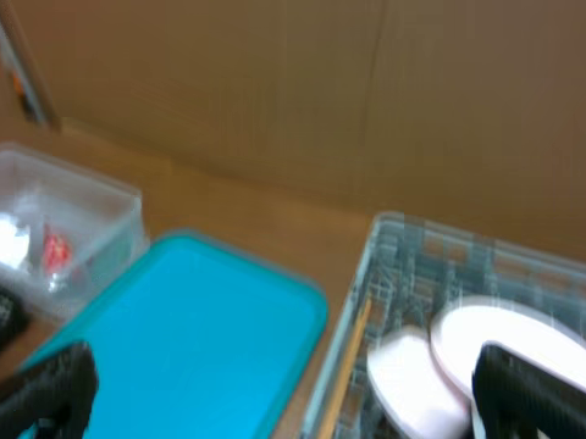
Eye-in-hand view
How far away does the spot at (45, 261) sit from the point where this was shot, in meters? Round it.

0.59 meters

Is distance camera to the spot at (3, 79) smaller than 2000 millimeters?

yes

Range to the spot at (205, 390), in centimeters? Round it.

48 centimeters

